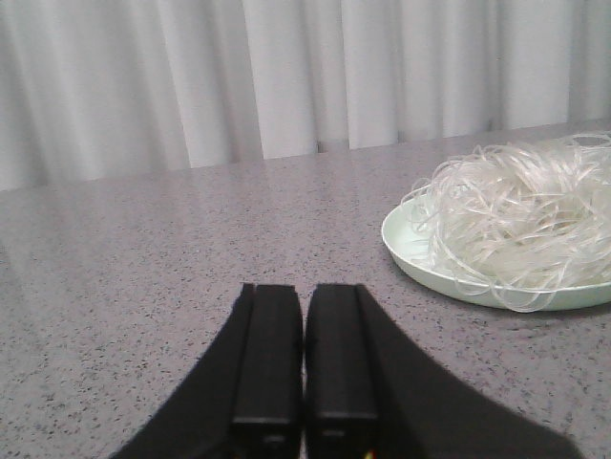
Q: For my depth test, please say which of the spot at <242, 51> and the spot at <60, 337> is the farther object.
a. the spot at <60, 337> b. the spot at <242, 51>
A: b.
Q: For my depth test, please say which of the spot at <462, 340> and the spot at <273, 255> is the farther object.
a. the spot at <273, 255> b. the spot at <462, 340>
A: a.
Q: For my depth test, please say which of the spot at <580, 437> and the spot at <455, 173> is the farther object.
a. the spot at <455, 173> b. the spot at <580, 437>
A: a.
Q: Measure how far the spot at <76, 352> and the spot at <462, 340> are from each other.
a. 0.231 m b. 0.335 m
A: a.
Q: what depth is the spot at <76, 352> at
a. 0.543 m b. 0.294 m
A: b.
